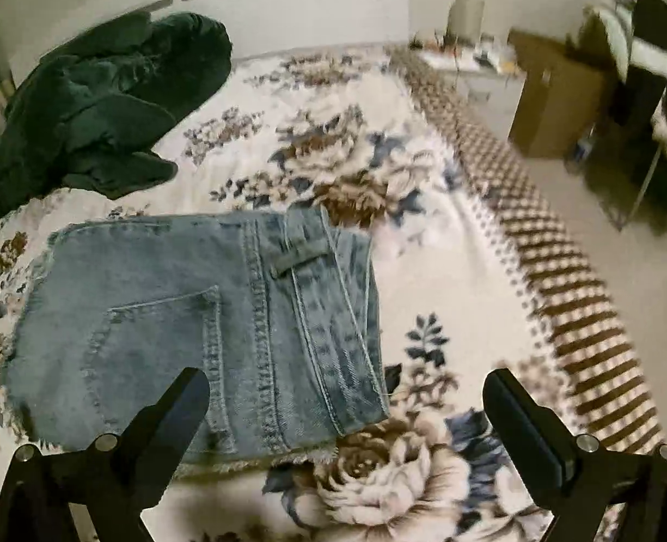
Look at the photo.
Q1. Does point (x=485, y=485) sit beyond the 53 cm mark from the camera?
A1. no

Q2. If you measured straight from point (x=464, y=391) to point (x=245, y=483) with a ruler, what would you get? Measure in centimeters. Just the number.
A2. 23.0

Q3. 80 cm: is point (x=548, y=151) farther than that from the camera?
A3. yes

Q4. Tell me how far into the scene point (x=245, y=483) sits, measured from the camera. Measure in centimeters. Just the number.
A4. 25.9

Q5. Estimate depth: point (x=566, y=119). Measure in centimeters. Just the number.
A5. 115.0

